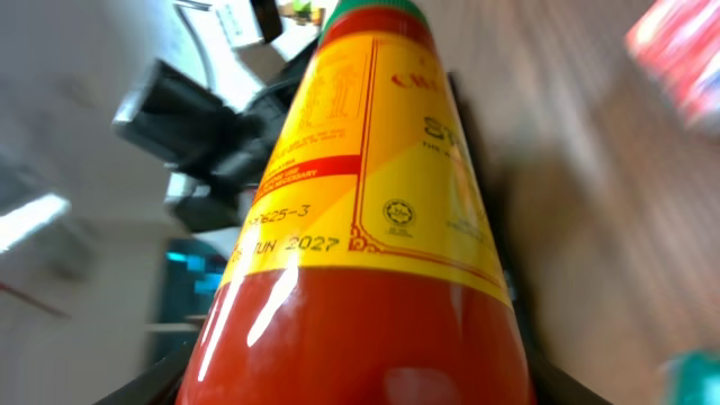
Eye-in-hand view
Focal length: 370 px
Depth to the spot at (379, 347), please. About 0.051 metres
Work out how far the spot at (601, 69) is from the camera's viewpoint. About 0.257 metres
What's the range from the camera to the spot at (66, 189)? About 2.788 metres
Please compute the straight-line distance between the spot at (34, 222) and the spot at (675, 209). About 3.531 metres
